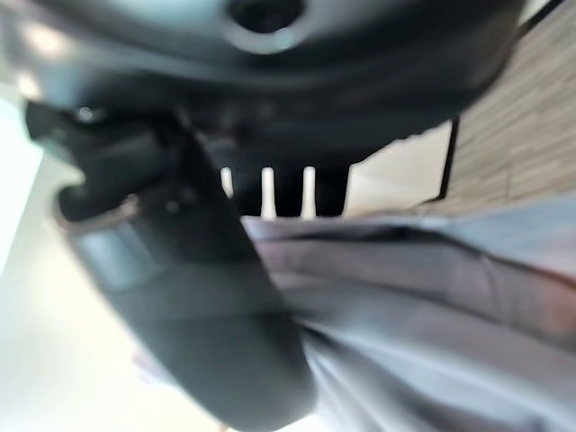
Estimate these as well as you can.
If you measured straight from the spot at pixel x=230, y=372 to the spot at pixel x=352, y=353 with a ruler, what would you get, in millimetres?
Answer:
45 millimeters
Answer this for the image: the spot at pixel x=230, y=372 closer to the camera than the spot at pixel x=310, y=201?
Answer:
yes
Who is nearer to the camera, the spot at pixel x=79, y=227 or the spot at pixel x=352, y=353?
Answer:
the spot at pixel x=79, y=227
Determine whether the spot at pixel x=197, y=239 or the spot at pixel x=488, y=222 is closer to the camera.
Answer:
the spot at pixel x=197, y=239
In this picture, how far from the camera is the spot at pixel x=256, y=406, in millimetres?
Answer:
76 millimeters
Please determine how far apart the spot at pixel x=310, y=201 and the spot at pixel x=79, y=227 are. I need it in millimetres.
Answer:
100 millimeters
